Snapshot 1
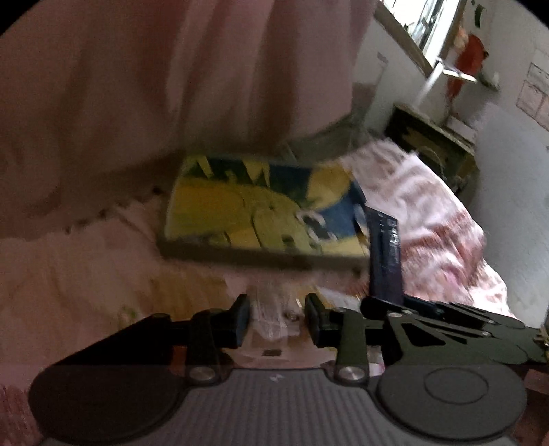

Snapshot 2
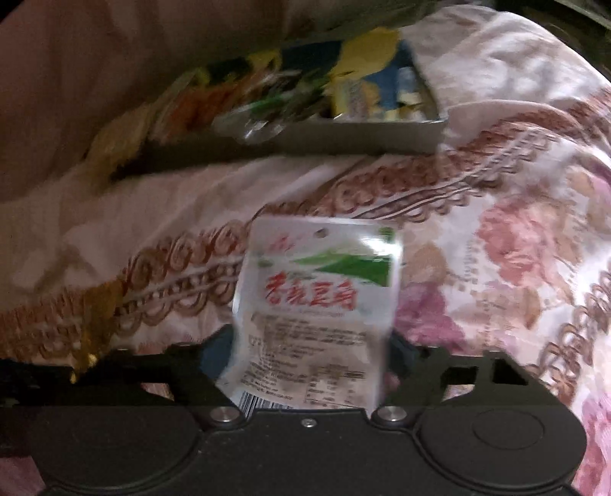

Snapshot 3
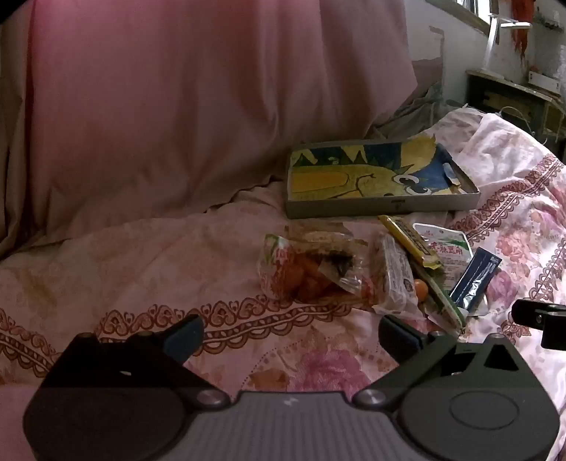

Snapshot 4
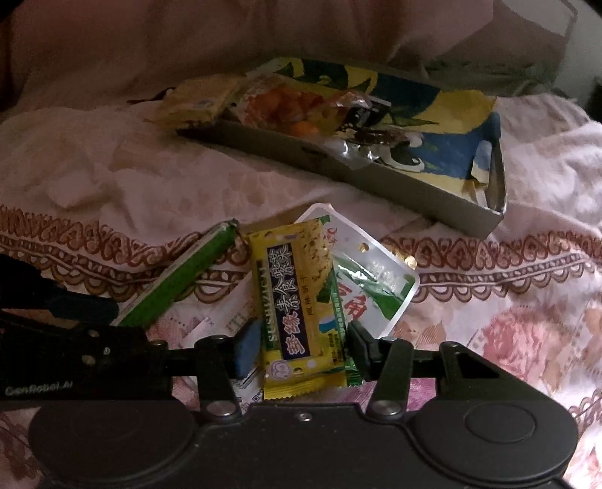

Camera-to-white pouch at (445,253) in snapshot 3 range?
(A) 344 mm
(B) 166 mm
A

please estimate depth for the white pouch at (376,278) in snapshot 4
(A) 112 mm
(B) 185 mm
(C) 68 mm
B

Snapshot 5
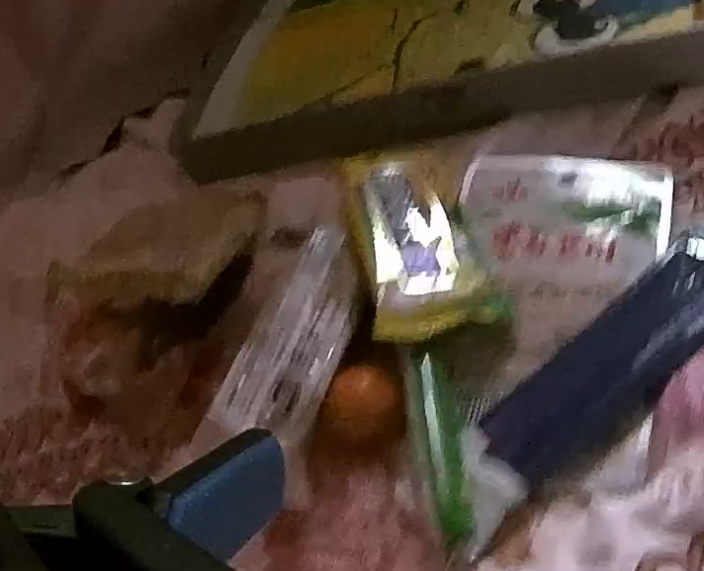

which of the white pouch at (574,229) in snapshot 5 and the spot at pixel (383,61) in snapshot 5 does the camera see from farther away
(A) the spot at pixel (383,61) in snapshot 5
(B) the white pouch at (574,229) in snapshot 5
A

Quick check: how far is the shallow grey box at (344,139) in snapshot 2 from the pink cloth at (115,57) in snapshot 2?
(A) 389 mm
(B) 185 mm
A

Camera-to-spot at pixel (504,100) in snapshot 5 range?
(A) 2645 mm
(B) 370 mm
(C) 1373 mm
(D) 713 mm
B

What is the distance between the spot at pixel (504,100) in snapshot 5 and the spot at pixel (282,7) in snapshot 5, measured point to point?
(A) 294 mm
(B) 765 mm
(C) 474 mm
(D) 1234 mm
A

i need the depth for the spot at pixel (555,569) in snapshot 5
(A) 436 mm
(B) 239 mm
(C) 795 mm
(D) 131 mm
B

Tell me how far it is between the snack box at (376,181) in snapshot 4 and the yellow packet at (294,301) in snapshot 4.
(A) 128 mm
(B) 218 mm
A

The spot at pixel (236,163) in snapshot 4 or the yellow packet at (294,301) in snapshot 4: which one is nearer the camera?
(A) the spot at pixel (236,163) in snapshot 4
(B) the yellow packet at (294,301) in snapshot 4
B

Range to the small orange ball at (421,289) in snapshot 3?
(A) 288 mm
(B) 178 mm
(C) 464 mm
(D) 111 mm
A

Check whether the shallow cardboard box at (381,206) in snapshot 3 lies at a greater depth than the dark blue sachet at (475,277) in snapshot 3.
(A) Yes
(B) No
A

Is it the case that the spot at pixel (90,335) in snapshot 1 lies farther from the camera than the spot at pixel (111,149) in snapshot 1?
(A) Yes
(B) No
B

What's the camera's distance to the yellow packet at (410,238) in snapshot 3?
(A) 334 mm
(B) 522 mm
A

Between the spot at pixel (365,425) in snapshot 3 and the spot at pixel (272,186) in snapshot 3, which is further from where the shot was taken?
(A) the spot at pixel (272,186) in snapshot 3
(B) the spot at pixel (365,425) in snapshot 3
A

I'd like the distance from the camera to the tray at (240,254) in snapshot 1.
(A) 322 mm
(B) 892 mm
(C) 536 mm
A

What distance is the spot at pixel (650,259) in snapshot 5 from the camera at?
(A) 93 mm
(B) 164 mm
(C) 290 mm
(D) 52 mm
C

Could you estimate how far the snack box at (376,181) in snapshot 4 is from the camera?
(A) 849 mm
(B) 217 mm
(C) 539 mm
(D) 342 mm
B

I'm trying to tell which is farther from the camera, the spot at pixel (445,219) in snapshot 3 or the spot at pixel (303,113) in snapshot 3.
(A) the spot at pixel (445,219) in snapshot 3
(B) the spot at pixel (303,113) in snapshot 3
B

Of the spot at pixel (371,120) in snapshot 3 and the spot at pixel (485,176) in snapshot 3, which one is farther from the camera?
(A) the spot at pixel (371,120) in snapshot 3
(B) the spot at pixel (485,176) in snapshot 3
A

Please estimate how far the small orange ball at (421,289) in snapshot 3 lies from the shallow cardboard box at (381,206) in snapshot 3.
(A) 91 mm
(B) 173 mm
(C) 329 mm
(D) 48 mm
B

